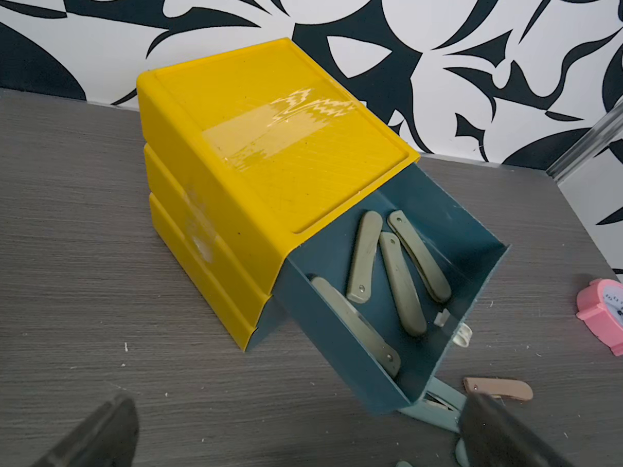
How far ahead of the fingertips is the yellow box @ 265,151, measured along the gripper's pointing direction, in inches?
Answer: 8.5 in.
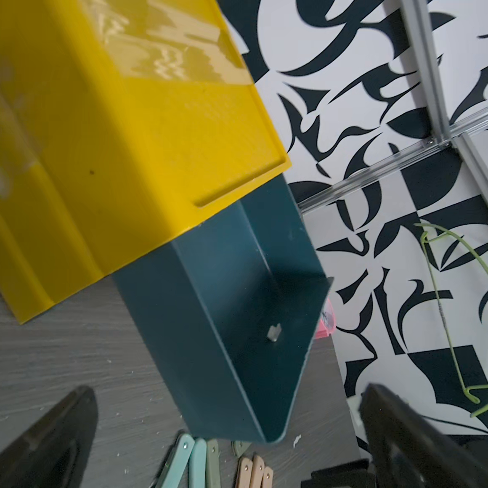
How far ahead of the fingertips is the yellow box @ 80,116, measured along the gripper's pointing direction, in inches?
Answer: 3.2 in.
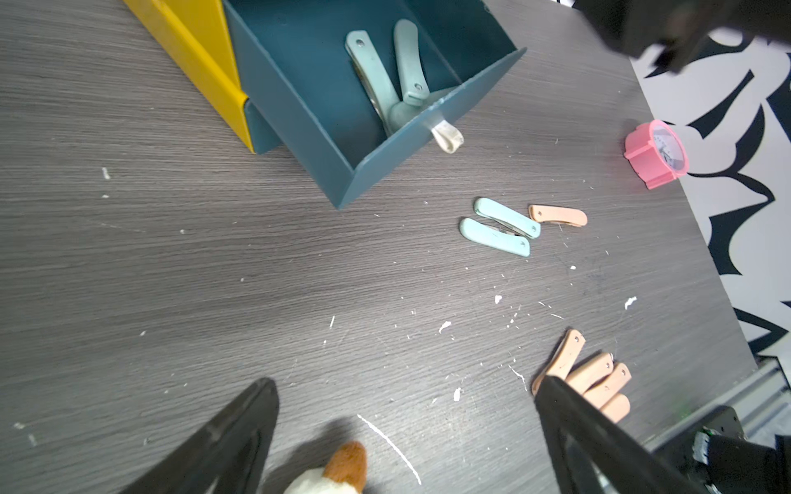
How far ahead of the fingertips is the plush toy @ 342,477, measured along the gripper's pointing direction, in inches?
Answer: 1.5 in.
